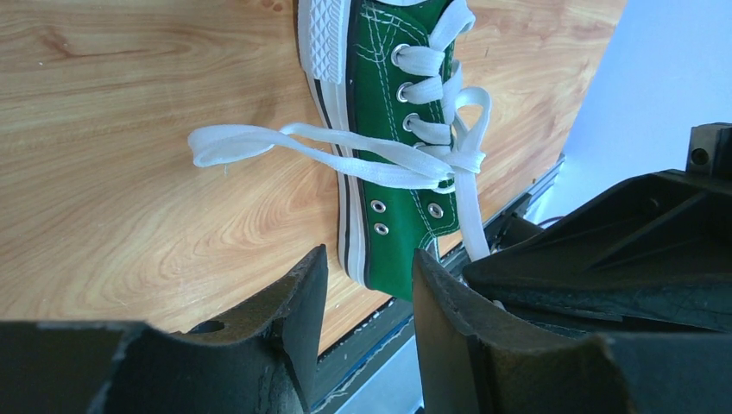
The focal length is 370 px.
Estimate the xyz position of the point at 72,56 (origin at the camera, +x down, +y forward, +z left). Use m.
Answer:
(-0.045, 0.107, 0.087)

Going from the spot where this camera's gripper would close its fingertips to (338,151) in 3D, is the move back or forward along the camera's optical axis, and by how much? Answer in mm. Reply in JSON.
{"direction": "forward", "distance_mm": 40}

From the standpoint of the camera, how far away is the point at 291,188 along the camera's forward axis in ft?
0.666

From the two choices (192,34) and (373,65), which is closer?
(192,34)

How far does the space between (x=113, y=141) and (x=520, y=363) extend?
0.459ft

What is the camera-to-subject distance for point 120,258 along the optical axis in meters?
0.146

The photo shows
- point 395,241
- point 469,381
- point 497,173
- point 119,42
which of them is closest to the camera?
point 469,381

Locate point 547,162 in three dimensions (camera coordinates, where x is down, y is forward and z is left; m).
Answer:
(-0.090, 0.696, -0.328)

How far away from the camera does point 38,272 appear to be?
0.126m

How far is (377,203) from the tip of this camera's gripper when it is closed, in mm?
63

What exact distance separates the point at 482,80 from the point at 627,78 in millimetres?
538

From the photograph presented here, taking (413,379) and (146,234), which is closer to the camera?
(146,234)

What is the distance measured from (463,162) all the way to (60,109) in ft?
0.494

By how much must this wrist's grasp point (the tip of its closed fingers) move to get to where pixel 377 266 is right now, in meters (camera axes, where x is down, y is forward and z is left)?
(0.019, 0.098, -0.005)

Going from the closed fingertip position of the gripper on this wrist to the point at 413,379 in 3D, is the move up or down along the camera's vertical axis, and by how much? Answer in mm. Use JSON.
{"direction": "down", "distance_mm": 275}

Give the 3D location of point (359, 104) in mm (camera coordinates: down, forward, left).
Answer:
(-47, 166, 6)

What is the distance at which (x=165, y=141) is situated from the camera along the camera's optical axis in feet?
0.456

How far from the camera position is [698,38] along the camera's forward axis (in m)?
0.602

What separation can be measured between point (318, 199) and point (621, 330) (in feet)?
0.535

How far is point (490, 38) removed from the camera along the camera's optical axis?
0.299 m

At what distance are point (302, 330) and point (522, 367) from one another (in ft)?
0.188

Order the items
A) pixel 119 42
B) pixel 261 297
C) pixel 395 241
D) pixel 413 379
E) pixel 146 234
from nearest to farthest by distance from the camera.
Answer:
pixel 261 297
pixel 119 42
pixel 146 234
pixel 395 241
pixel 413 379

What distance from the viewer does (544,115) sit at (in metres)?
0.528

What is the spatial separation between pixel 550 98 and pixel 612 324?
47.5cm

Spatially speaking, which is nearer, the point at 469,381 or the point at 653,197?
the point at 469,381

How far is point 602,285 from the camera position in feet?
0.353

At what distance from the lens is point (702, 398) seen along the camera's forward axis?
0.031 meters
